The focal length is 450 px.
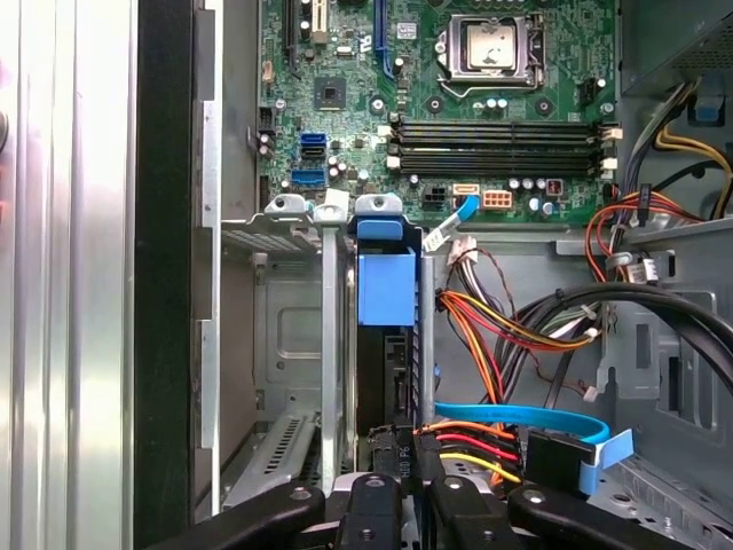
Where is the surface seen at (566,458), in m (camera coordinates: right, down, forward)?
(0.052, 0.047, 0.118)

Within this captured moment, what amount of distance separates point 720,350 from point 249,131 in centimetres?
27.8

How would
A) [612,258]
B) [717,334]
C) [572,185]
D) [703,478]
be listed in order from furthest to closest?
[572,185]
[612,258]
[703,478]
[717,334]

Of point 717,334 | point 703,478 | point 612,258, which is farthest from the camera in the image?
point 612,258

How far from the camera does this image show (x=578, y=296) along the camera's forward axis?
0.852ft

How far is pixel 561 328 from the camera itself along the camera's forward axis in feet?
0.945

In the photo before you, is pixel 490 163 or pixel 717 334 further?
pixel 490 163

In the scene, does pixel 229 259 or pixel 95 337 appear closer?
pixel 229 259

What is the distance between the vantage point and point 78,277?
1.051 ft

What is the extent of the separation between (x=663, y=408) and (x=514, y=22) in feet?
0.863

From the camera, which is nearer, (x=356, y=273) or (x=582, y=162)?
(x=356, y=273)

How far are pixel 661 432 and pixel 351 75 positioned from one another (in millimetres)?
297

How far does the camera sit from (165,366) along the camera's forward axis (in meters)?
0.148

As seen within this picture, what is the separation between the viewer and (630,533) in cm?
8.9

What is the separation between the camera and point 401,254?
16.7 cm

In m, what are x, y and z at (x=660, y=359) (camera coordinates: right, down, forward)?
(0.172, 0.046, 0.263)

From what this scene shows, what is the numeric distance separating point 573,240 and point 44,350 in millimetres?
381

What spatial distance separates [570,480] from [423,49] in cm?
28.4

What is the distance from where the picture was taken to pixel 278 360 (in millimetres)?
317

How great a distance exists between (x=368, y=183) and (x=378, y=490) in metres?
0.228

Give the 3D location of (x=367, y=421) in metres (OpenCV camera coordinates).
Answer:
(0.000, 0.053, 0.170)

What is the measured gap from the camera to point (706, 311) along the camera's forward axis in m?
0.208

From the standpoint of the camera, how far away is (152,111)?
150 millimetres
